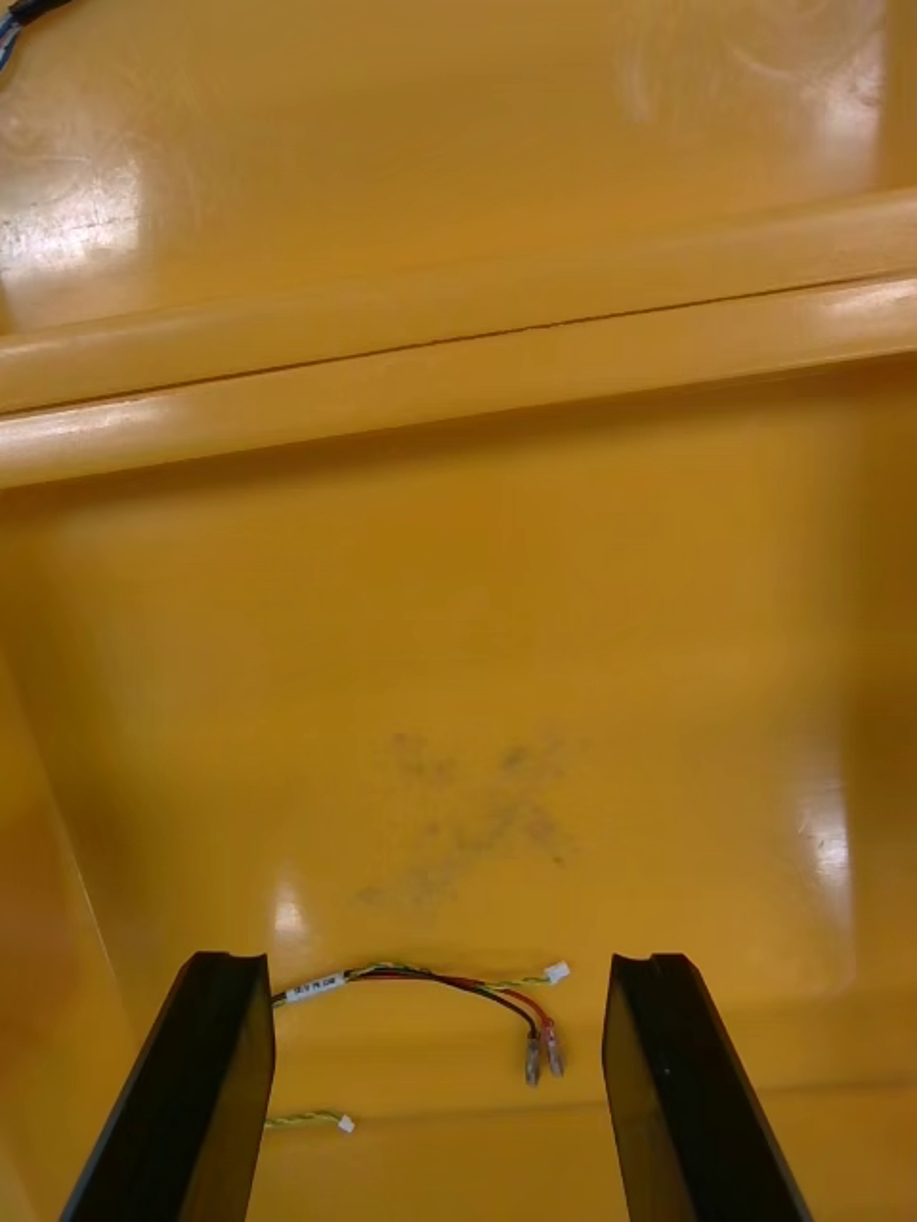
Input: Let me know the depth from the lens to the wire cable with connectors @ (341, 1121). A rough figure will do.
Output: 299 mm.
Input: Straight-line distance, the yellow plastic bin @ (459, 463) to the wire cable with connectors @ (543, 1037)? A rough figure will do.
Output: 216 mm.
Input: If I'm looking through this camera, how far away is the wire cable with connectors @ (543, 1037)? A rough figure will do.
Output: 283 mm.
